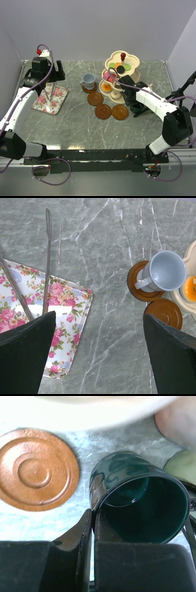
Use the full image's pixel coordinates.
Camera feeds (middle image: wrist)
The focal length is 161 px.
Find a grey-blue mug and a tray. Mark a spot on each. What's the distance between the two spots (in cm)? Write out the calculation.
Grey-blue mug: pixel (165, 271), depth ≈ 37.5 cm
Tray: pixel (63, 320), depth ≈ 37.2 cm
Offset across the image ≈ 26.4 cm
Depth offset = 37.5 - 37.2 = 0.3 cm
Straight-line distance = sqrt(offset across the image^2 + depth offset^2) = sqrt(26.4^2 + 0.3^2) = 26.4 cm
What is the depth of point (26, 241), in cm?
38.0
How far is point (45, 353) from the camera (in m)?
0.127
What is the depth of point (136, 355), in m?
0.400
